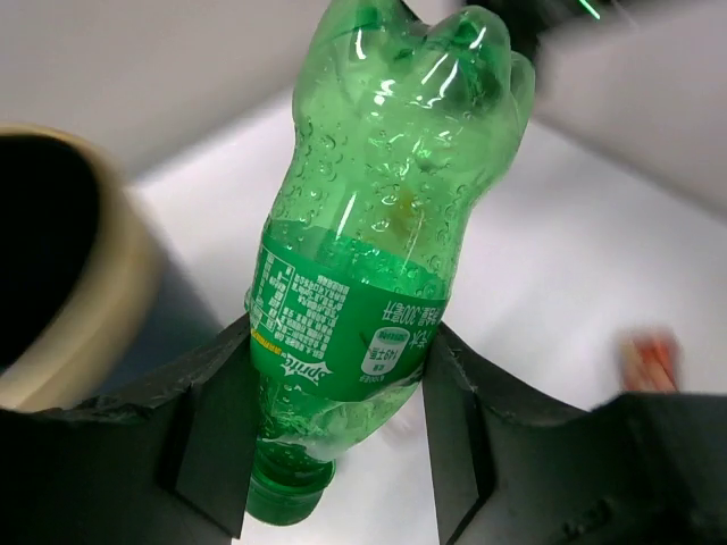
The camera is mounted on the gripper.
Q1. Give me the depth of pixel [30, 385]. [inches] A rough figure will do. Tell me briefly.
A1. About 7 inches.

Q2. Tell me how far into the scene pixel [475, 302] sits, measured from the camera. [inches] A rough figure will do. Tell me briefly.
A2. Around 20 inches.

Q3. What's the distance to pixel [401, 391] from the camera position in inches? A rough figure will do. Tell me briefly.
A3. 5 inches from the camera.

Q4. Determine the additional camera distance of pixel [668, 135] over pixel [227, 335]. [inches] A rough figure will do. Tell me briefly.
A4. Looks like 17 inches.

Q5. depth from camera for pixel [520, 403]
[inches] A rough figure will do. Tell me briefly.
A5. Pixel [520, 403] sits about 3 inches away.

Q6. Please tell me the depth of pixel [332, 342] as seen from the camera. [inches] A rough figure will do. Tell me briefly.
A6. 4 inches, roughly.

